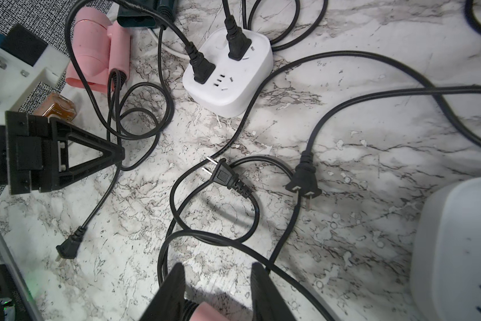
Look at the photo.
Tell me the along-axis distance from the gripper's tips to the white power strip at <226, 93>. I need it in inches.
Approximately 6.8 in.

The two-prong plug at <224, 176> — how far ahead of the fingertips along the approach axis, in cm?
Approximately 11.6 cm.

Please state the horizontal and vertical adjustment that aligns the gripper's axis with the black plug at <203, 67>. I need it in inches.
0.8 in to the left / 3.3 in up.

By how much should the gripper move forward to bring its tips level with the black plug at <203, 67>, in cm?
Approximately 19.8 cm.

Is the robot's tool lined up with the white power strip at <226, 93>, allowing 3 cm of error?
No.

